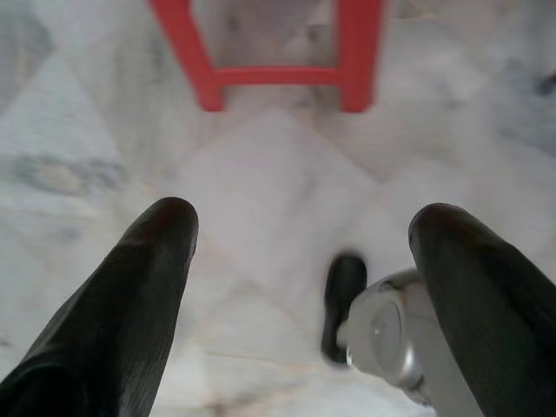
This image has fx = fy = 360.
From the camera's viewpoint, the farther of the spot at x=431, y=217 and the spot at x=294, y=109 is the spot at x=294, y=109.
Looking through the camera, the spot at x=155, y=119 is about 0.708 m away.
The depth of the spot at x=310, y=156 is 0.662 m.
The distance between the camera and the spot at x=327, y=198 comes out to 0.646 m.
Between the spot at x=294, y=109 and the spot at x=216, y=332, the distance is 0.446 m.
